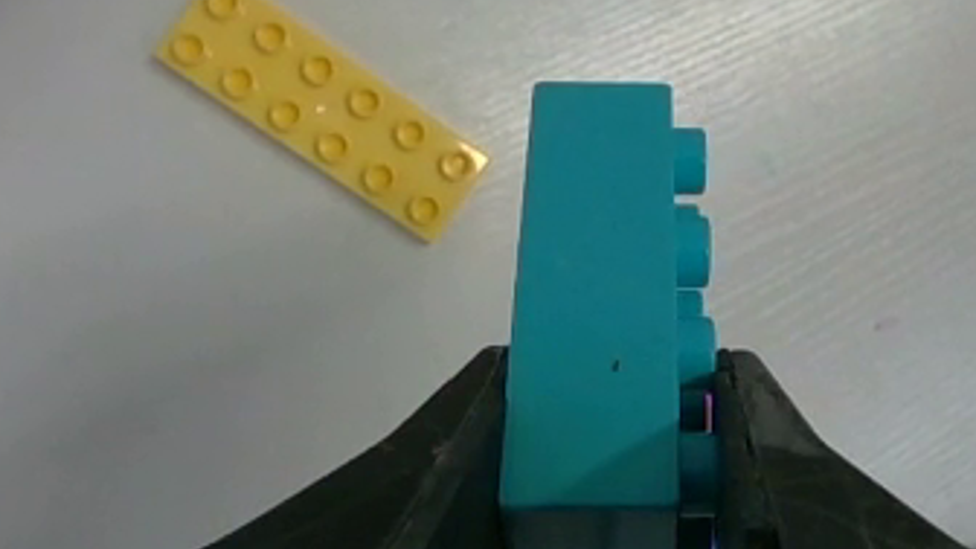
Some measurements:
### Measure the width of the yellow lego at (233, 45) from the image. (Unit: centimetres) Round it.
I'd put it at 3 cm.

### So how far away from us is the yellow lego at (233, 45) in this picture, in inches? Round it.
13 in.

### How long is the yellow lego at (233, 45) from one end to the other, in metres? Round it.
It measures roughly 0.09 m.

